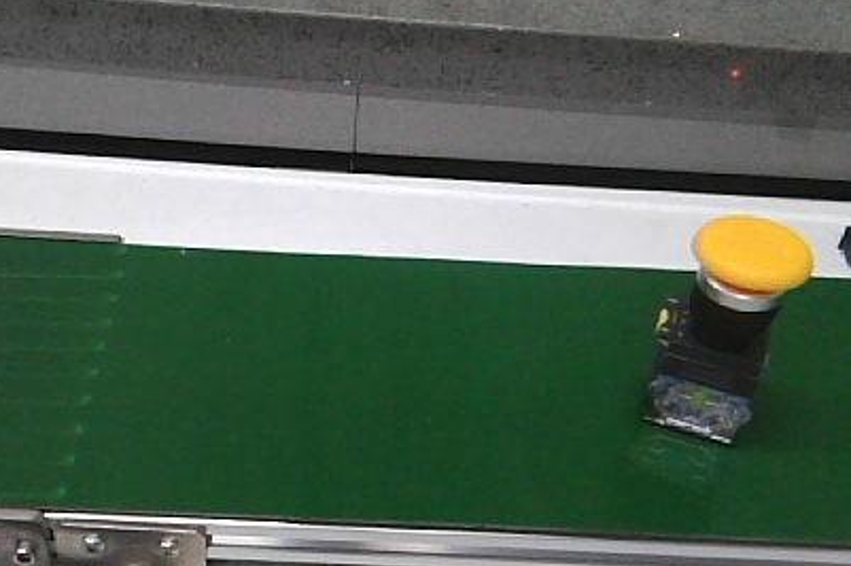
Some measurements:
The yellow button at column 752, row 253 is roughly four centimetres across.
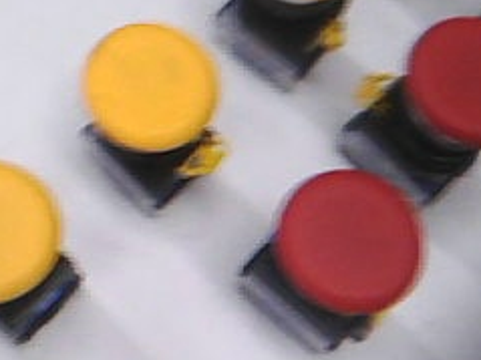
The red button at column 347, row 244 is roughly four centimetres across.
